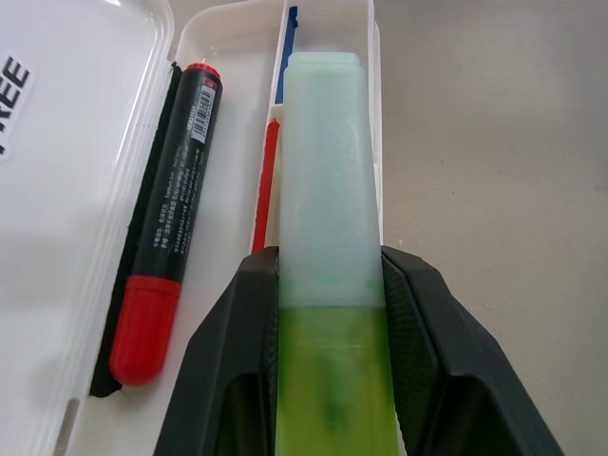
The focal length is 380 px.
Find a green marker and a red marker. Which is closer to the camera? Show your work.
Green marker: pixel (325, 286), depth: about 8.6 cm
Red marker: pixel (163, 228), depth: about 13.0 cm
Depths: 8.6 < 13.0
Answer: green marker
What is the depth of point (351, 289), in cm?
8.5
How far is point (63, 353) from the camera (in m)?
0.104
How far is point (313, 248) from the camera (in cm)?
9.0
